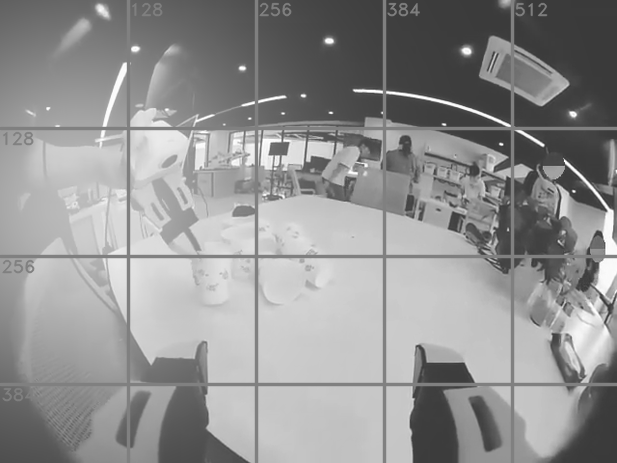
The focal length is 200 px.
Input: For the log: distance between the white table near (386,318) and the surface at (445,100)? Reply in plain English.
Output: The 3D distance between the white table near (386,318) and the surface at (445,100) comes to 4.057 metres.
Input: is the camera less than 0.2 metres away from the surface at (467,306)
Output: No.
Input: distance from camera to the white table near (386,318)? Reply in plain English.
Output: The camera sees the white table near (386,318) at a depth of 0.299 metres.
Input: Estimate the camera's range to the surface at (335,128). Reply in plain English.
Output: The camera is separated from the surface at (335,128) by 4.955 metres.
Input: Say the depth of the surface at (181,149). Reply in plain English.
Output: The distance between the camera and the surface at (181,149) comes out to 0.173 metres.
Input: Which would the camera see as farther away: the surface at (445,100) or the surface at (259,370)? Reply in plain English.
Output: When the surface at (445,100) and the surface at (259,370) are compared by camera distance, the farther is the surface at (445,100).
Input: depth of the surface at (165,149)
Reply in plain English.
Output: Seen from the camera, the surface at (165,149) lies at a depth of 0.153 metres.
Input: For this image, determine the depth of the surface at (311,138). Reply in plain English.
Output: The camera is separated from the surface at (311,138) by 5.164 metres.
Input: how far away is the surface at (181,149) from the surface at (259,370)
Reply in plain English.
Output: A straight line from the surface at (259,370) to the surface at (181,149) would be 0.265 metres long.
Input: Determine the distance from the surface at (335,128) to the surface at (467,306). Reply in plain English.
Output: The straight-line distance between the surface at (335,128) and the surface at (467,306) is 5.805 metres.
